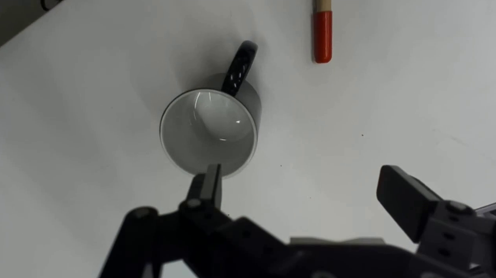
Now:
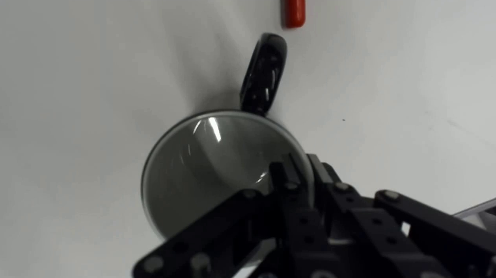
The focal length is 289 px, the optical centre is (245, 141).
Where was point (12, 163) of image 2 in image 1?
[94, 162]
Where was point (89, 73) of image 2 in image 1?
[157, 95]
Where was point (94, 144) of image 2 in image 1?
[159, 149]
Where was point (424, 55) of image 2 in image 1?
[432, 83]
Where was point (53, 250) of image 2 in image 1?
hidden
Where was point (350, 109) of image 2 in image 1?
[367, 126]
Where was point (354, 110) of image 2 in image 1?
[371, 126]
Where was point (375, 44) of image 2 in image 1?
[389, 74]
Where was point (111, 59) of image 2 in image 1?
[175, 84]
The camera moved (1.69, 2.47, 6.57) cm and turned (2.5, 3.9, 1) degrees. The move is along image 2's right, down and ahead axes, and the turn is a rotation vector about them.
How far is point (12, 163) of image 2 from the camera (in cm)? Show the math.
Same point in image 1: (94, 162)
Lens distortion: small
With the camera's turn undone = (94, 162) rotated by (-2.5, -3.9, -1) degrees = (68, 179)
Disparity in x = 68 - 12 = 56 px
Pixels from centre = 68 - 245 = -177 px
Depth = (focal length × move right - pixels from centre × move ahead) / disparity = (289 × 1.69 - (-177) × 6.57) / 56 = (488.41 - (-1162.89)) / 56 = 1651.3 / 56 = 29.5 cm
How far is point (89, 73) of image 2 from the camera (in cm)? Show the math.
Same point in image 1: (157, 95)
Lens distortion: small
With the camera's turn undone = (157, 95) rotated by (-2.5, -3.9, -1) degrees = (135, 109)
Disparity in x = 135 - 89 = 46 px
Pixels from centre = 135 - 245 = -110 px
Depth = (focal length × move right - pixels from centre × move ahead) / disparity = (289 × 1.69 - (-110) × 6.57) / 46 = (488.41 - (-722.7)) / 46 = 1211.11 / 46 = 26.3 cm
